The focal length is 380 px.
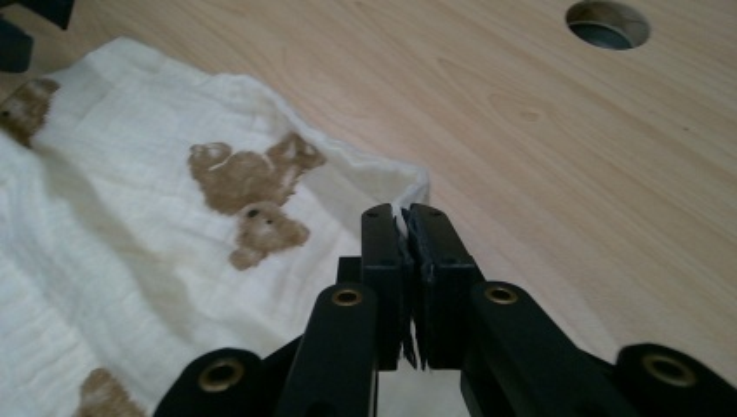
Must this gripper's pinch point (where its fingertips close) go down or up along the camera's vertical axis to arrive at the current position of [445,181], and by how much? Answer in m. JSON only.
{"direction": "up", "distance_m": 0.019}

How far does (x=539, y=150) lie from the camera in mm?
186

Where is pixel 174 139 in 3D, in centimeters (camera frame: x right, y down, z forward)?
(-10.0, -3.5, 19.4)

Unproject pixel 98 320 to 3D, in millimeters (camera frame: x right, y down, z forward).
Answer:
(-107, 45, 149)

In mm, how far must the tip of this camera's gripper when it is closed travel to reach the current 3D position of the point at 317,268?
58

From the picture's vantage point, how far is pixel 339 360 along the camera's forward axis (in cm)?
5.3

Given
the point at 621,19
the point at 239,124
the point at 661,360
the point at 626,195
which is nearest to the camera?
the point at 661,360

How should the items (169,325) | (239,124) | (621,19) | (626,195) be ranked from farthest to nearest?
(621,19) > (239,124) > (626,195) > (169,325)

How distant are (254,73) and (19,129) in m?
0.12

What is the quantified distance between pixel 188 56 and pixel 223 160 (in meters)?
0.09

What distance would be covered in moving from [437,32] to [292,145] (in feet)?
0.39

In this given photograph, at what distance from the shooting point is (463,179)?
0.587 ft

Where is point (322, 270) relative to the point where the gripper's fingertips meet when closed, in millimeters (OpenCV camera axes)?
(-28, 19, 45)

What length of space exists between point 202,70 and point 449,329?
0.698ft

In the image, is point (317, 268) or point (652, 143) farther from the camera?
point (652, 143)

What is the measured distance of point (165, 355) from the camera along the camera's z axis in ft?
0.47

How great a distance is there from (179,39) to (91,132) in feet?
0.27

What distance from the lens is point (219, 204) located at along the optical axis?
175mm

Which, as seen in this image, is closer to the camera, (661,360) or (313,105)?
(661,360)

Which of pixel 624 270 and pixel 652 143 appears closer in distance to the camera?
pixel 624 270

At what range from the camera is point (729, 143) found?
18.7 centimetres

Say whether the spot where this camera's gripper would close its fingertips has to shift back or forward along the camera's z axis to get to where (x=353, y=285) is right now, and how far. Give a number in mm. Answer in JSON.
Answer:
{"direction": "back", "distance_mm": 42}

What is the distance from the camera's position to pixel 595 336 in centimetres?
14.3

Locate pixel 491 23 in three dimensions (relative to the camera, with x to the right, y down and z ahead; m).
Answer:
(0.077, -0.116, 0.236)

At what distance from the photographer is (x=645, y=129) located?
0.19 m

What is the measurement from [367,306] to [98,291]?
0.14 m

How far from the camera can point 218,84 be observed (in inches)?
8.42
